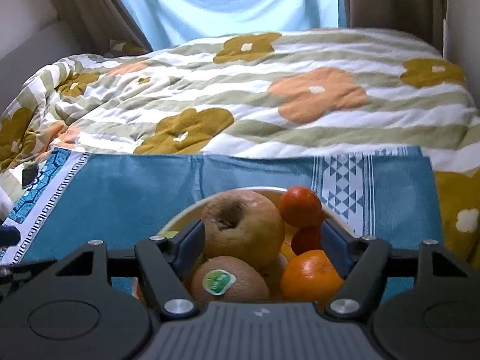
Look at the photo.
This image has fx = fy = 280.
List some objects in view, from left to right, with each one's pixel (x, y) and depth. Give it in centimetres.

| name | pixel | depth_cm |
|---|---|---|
| white bowl | [180, 221] | 27.2 |
| yellow apple | [246, 226] | 21.7 |
| brown kiwi | [248, 285] | 16.9 |
| orange fruit | [300, 207] | 23.4 |
| orange fruit | [304, 240] | 23.0 |
| orange fruit | [310, 276] | 19.3 |

